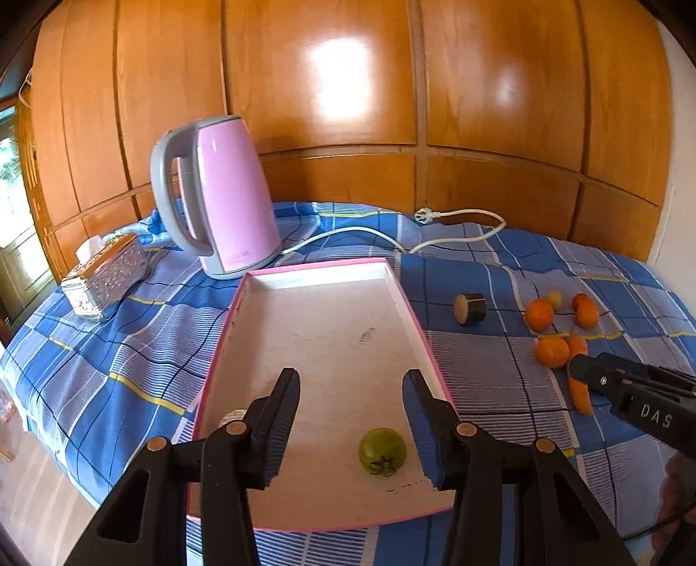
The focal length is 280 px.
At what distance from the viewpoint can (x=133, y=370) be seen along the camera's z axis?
0.778 feet

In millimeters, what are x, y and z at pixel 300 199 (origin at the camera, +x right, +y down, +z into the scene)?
(-100, -178, 561)

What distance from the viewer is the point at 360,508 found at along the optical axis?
0.135 metres

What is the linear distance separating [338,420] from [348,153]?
47.3cm

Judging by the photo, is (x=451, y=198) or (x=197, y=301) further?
(x=451, y=198)

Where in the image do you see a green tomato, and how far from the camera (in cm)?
[383,451], 14.8 cm

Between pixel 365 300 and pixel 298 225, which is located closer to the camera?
pixel 365 300

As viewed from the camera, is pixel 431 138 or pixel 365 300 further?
pixel 431 138

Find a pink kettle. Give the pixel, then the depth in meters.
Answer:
(227, 192), 0.339 meters

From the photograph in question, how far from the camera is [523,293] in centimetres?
33.2

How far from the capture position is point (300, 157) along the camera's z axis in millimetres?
514

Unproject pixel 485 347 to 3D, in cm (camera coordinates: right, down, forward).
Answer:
(14.6, 6.6, 26.0)

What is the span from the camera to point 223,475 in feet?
0.165

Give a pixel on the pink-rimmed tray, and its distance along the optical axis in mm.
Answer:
(325, 266), 352 mm

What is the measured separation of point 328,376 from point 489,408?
14.7cm

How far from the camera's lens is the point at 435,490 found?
0.141m

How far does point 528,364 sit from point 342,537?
0.237m

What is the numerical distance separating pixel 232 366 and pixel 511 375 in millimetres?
271

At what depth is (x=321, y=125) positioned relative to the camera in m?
0.474

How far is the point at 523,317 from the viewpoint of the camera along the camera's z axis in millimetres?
297
